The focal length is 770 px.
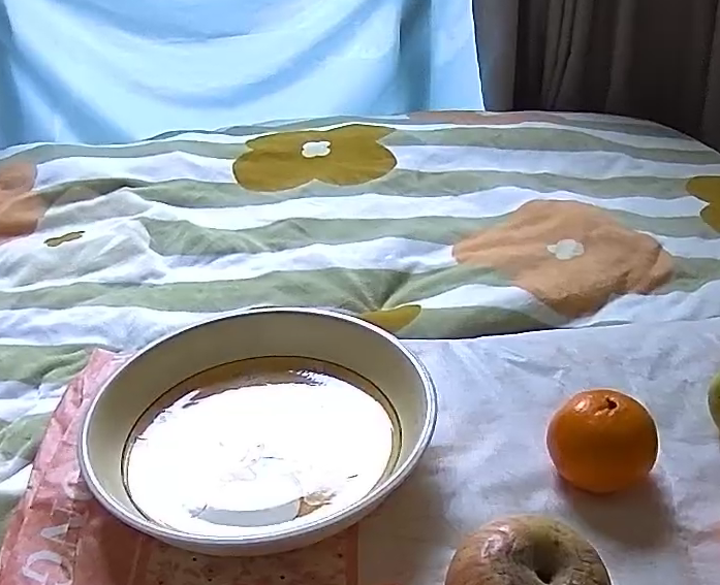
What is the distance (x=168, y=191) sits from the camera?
1.182 metres

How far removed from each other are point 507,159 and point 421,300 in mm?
448

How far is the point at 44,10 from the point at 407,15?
79.4 cm

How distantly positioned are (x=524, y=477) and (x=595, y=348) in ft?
0.459

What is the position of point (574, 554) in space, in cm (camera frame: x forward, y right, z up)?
(29.5, 8.9, -10.6)

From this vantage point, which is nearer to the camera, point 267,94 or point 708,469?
point 708,469

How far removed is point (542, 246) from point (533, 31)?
2.522 ft

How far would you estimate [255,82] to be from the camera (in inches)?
65.71

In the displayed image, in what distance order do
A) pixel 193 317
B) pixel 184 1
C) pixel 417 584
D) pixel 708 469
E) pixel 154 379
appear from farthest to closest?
pixel 184 1 > pixel 193 317 > pixel 154 379 > pixel 708 469 > pixel 417 584

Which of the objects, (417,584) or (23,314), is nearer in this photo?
(417,584)

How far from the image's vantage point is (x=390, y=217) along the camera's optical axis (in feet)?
3.603

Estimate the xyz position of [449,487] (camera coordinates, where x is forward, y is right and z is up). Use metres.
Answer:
(0.404, 0.048, -0.105)

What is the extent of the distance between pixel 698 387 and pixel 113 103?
4.909 ft

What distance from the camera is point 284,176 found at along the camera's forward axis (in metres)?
1.214

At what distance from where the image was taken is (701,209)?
113.0cm

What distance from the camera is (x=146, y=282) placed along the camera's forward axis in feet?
3.279

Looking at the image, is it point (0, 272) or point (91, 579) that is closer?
point (91, 579)

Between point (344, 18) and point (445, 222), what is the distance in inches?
30.45

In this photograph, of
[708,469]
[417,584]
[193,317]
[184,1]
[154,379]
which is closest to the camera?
[417,584]

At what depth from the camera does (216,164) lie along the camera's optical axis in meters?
1.263

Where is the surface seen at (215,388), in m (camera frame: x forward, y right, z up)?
(0.476, -0.091, -0.058)

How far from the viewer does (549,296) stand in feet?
2.948

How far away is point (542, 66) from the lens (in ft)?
5.282
